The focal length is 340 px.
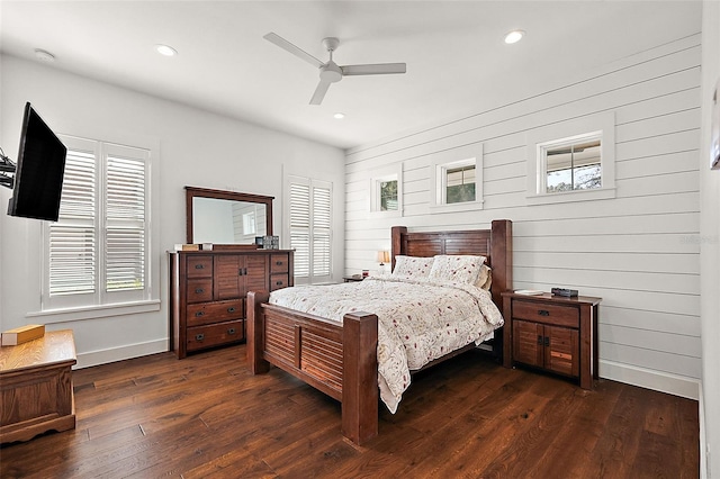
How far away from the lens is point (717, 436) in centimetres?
107

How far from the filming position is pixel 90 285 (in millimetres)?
3629

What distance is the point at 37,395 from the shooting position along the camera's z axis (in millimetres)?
2305

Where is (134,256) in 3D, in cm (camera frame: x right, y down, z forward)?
(-263, 20, 394)

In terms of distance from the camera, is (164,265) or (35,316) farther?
(164,265)

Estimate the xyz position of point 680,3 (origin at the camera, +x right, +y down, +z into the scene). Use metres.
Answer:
(2.38, -1.76, 2.52)

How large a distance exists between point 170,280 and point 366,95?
130 inches

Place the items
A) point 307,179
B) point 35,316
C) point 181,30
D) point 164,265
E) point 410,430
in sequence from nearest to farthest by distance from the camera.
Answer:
point 410,430 → point 181,30 → point 35,316 → point 164,265 → point 307,179

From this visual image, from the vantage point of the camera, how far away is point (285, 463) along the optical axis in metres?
2.03

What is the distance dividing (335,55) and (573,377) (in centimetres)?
378

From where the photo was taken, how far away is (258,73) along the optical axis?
3.55 metres

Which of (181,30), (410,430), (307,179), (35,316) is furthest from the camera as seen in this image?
(307,179)

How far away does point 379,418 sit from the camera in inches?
101

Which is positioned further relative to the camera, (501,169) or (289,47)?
(501,169)

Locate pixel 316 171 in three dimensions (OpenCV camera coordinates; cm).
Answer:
(-75, -118, 583)

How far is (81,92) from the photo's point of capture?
3605 millimetres

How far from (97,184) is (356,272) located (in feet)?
12.7

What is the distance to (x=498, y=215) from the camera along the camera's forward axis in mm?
4141

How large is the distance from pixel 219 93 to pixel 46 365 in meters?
3.15

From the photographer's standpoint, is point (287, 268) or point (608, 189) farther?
point (287, 268)

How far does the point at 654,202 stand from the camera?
3.06 meters

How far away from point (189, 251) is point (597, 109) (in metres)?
4.66

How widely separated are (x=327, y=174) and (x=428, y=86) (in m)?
2.63
